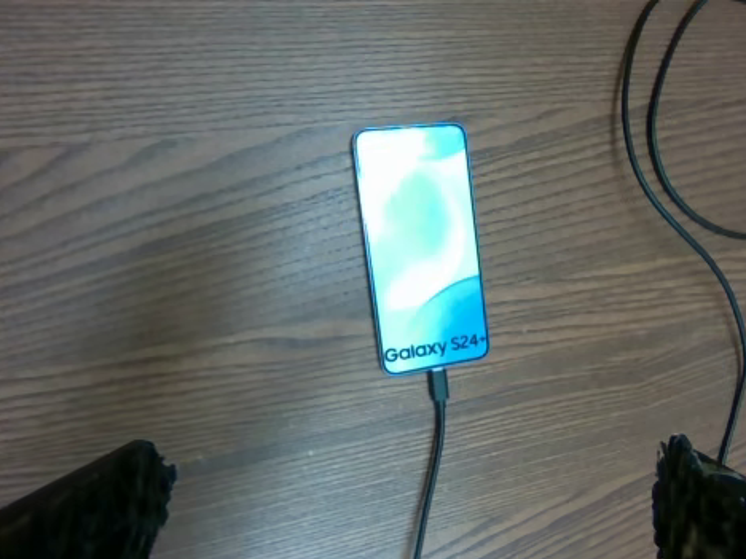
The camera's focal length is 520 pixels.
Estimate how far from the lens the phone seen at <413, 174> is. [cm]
approx. 33.2 centimetres
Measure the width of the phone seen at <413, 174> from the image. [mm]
approx. 75 millimetres
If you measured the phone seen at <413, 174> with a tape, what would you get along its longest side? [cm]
approx. 15.7 centimetres
